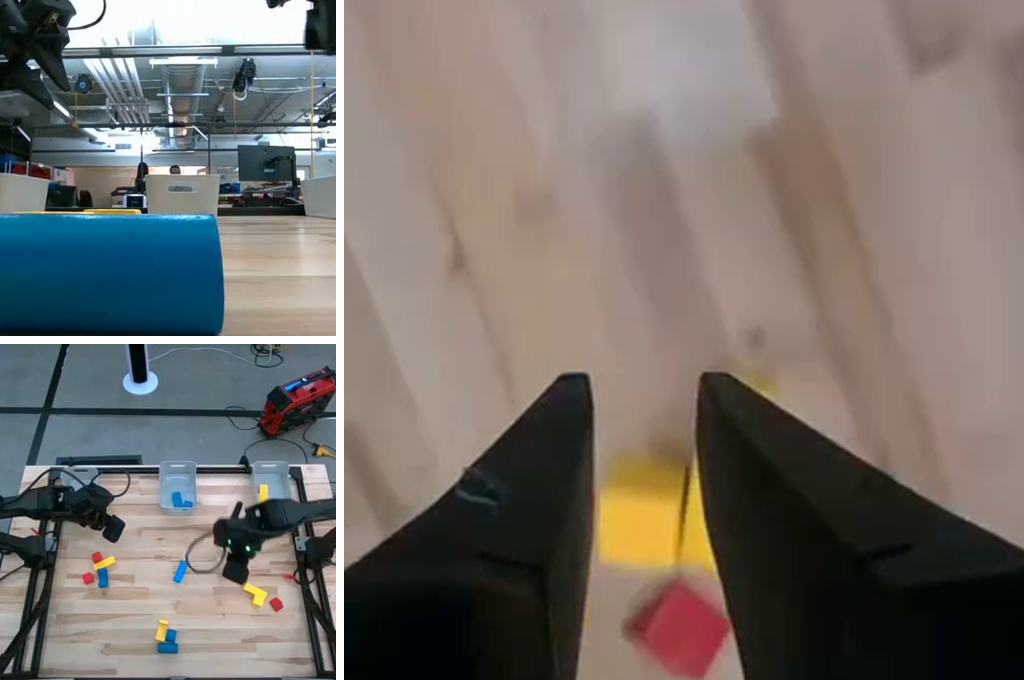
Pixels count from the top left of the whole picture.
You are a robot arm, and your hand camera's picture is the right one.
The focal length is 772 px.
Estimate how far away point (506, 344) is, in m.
0.310
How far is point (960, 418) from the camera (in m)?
0.278
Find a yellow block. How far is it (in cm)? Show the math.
Pixel: (646, 508)
Edge pixels: (634, 564), (644, 460)
Size in the image = √((644 − 634)² + (564 − 460)²) = 104 px
Real size ≈ 3.9 cm
Depth = focal length × real size / size in the image = 772 × 3.9 / 104 = 28.9 cm
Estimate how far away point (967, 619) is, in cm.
4.7
